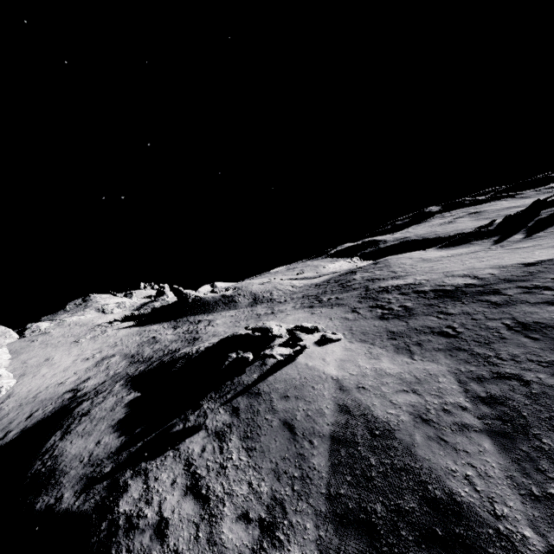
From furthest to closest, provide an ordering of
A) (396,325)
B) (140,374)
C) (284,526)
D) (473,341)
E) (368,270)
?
1. (368,270)
2. (140,374)
3. (396,325)
4. (473,341)
5. (284,526)

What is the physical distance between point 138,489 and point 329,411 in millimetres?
6036

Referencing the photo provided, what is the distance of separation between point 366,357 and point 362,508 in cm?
622

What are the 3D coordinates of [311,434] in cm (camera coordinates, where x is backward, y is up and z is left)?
(-864, -490, -107)

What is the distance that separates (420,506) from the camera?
5.84 meters

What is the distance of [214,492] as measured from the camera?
293 inches

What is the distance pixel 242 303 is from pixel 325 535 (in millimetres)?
35161

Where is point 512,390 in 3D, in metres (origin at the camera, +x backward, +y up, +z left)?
(-7.75, -3.18, -6.58)

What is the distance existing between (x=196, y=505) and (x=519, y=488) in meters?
7.35

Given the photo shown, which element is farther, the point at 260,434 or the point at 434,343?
the point at 434,343

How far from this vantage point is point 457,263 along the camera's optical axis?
2309 cm

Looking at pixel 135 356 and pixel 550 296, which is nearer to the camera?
pixel 550 296

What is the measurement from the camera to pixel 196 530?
657cm

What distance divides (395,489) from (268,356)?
239 inches

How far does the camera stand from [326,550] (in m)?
5.78

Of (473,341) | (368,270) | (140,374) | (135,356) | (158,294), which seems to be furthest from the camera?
(158,294)

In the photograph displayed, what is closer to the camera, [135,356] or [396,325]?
[396,325]

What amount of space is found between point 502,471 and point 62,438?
16.1 m

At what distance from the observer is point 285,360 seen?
42.7 feet

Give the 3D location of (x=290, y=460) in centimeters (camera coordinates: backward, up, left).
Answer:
(-800, -528, -39)

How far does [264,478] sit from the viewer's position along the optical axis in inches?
303

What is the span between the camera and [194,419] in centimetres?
1049

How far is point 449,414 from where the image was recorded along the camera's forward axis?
25.4ft
